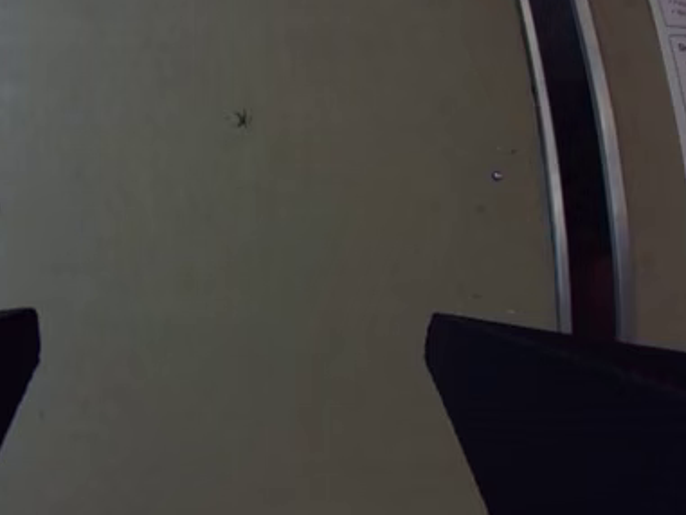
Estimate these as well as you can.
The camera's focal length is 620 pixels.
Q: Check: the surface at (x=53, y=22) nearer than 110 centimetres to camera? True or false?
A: true
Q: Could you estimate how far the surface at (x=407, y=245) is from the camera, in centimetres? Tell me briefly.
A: The surface at (x=407, y=245) appears at a camera distance of 70.3 centimetres.
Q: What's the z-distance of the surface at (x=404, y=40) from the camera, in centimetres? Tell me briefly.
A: The surface at (x=404, y=40) sits 74.3 centimetres from the camera.
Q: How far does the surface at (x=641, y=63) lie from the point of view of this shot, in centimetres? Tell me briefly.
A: The distance between the lens and the surface at (x=641, y=63) is 76.2 centimetres.
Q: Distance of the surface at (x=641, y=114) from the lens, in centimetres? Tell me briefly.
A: The surface at (x=641, y=114) is at a depth of 75.0 centimetres.
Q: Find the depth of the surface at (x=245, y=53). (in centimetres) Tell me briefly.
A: The surface at (x=245, y=53) is at a depth of 71.3 centimetres.
